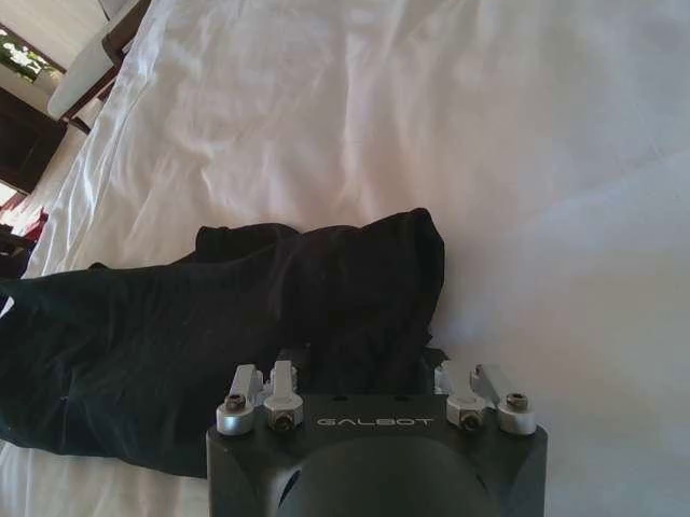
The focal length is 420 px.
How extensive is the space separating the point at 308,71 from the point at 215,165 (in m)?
0.133

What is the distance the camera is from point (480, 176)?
22.5 cm

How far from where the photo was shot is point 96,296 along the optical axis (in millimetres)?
397

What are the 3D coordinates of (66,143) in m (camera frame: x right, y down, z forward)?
(-2.750, -1.191, 4.214)

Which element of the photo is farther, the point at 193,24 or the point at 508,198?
the point at 193,24

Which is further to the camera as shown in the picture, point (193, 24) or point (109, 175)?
point (193, 24)

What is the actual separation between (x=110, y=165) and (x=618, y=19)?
2.045 ft

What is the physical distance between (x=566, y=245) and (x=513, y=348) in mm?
51

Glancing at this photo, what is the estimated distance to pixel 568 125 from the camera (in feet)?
0.662

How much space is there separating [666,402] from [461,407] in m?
0.078

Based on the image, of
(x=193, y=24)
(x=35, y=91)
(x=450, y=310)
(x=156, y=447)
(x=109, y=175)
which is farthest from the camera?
(x=35, y=91)

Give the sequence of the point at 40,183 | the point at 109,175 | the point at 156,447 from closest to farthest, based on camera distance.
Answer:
the point at 156,447, the point at 109,175, the point at 40,183

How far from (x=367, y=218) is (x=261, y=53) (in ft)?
1.048

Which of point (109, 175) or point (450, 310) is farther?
point (109, 175)

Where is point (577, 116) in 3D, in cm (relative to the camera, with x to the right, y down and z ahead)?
(11.4, -7.0, 20.0)

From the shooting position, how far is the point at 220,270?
32.0cm

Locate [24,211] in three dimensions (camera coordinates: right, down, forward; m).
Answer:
(-3.007, -0.479, 3.993)

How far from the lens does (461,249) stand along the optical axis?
216 mm

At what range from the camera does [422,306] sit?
0.670 feet

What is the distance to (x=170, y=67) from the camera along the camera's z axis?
0.667 meters

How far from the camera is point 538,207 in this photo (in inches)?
7.76

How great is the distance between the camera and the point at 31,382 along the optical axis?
0.388 metres

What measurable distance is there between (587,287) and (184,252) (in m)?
0.328
